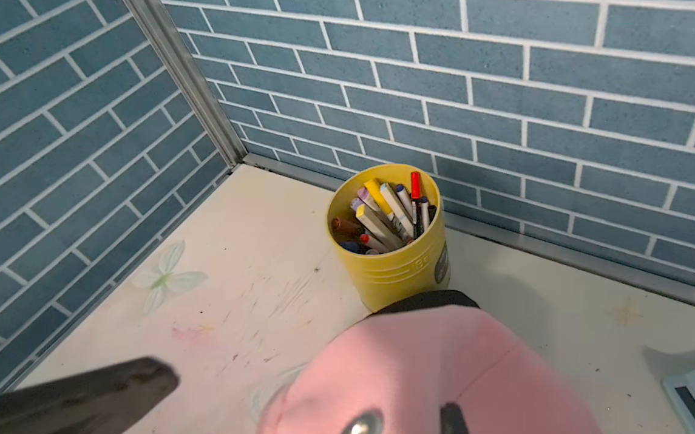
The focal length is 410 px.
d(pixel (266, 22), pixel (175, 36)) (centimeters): 22
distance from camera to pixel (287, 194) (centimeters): 71
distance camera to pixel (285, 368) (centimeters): 52
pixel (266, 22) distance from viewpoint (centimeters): 55
